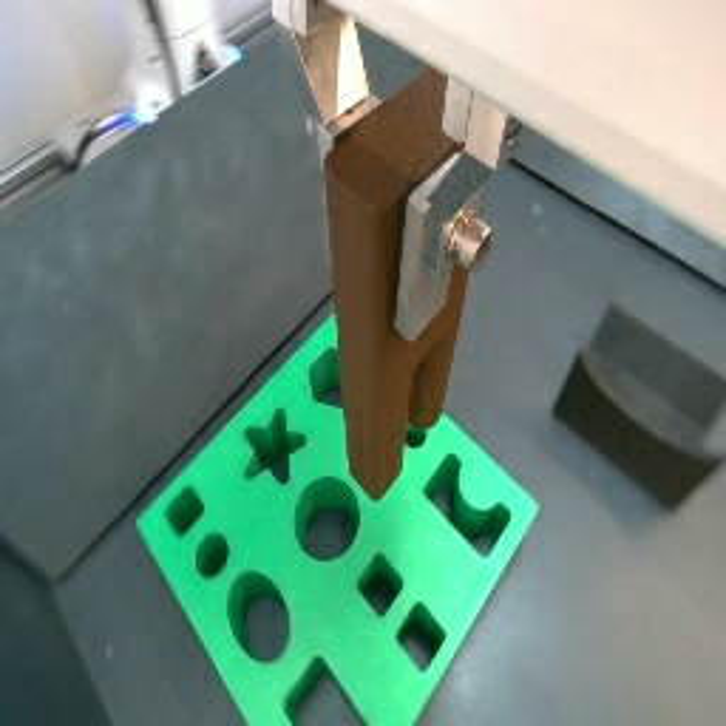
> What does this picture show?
A gripper holds a brown block above a green board with variously shaped cut-outs, with a dark block lying off to the right.
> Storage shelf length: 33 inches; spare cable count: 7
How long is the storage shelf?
33 inches
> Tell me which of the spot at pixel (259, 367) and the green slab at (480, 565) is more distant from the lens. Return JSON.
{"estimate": "spot at pixel (259, 367)"}
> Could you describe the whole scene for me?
Metal gripper fingers are holding a brown piece over a bright green board full of holes, including a star and several rounded and squarish shapes. A dark block with a curved side sits on the grey surface to the right. A grey wall rises on the left, with some white equipment and a bluish light beyond it.
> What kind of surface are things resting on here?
They are resting on a plain, dark grey surface.
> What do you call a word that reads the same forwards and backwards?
A palindrome
